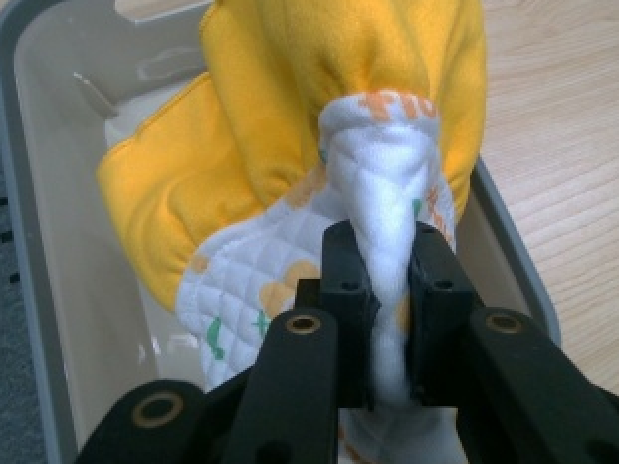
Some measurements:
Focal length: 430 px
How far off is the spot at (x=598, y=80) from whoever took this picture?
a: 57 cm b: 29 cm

b

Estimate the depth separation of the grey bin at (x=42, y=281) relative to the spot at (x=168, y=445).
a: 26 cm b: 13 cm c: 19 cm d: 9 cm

b

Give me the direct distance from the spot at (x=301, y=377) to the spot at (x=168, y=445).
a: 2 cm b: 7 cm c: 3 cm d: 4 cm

a

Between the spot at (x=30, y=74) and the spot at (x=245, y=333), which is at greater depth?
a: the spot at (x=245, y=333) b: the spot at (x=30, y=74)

b

